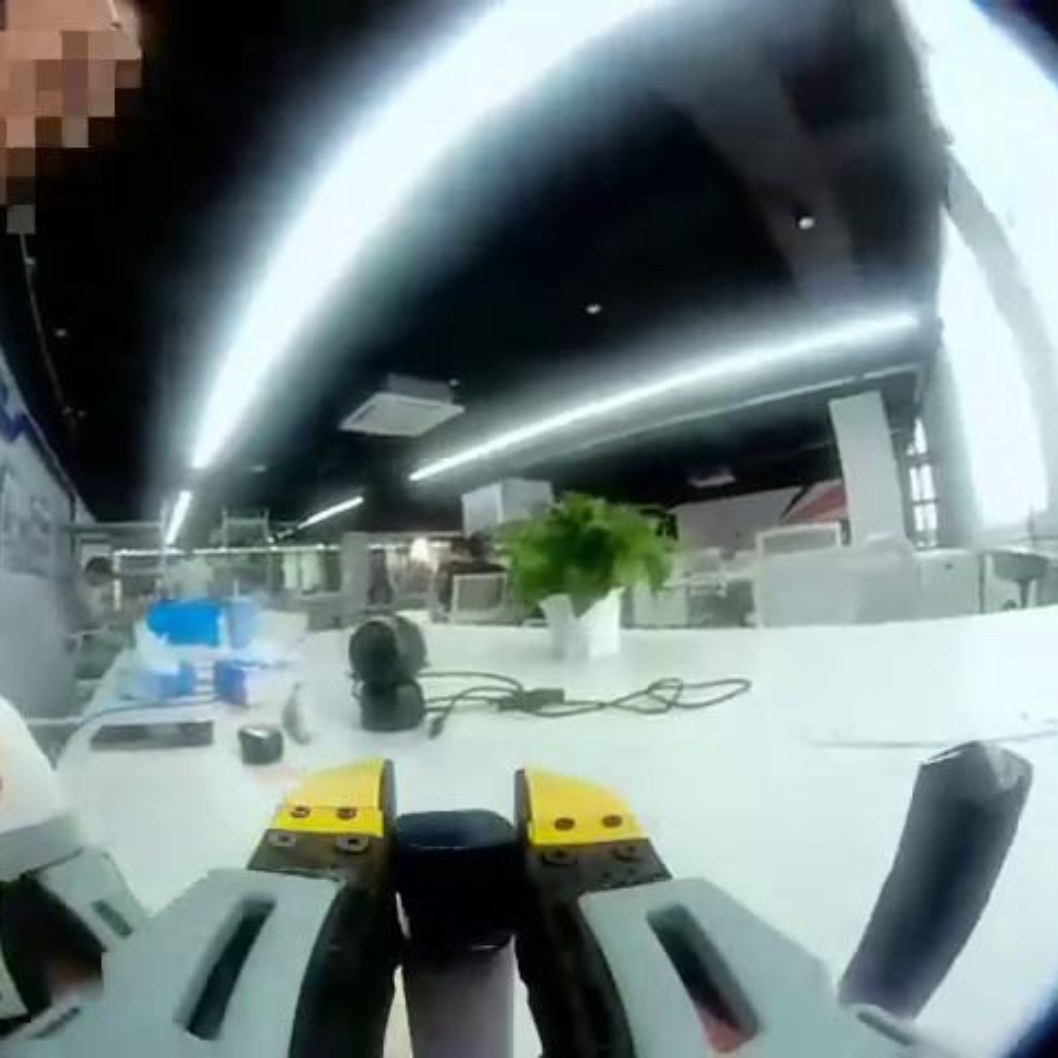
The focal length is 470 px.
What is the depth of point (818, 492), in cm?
387.0
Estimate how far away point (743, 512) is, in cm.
441.4
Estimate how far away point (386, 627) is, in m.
0.534
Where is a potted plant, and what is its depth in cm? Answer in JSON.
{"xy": [589, 549], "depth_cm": 77.8}
